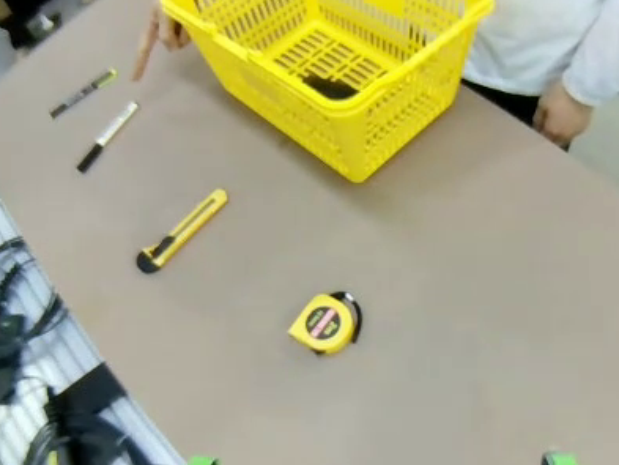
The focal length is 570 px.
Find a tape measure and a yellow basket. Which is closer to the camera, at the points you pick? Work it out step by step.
Tape measure: at (329, 323), depth ≈ 61.2 cm
Yellow basket: at (339, 32), depth ≈ 80.4 cm
Comparison: 61.2 < 80.4
Answer: tape measure
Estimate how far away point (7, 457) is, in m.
0.735
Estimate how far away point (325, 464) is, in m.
0.574
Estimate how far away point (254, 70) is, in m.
0.577
